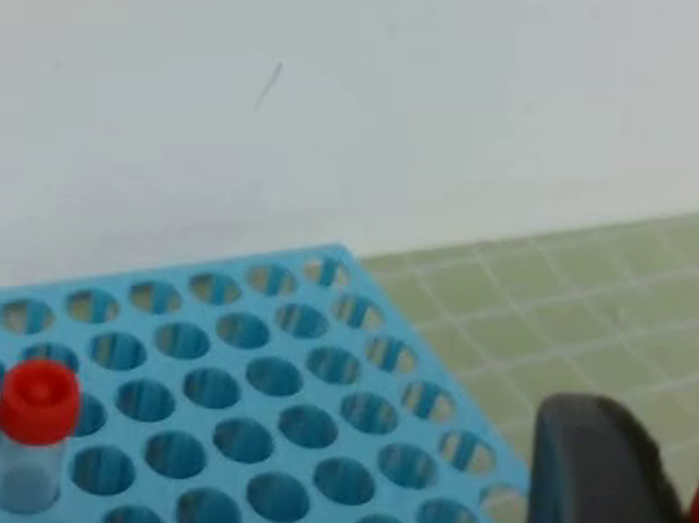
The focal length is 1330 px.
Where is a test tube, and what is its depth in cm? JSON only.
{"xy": [40, 387], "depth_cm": 49.3}
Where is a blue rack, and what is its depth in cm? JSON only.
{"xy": [280, 469], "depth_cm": 56.3}
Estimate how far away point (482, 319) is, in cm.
77.8
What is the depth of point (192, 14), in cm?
62.3
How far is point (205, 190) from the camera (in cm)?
69.4
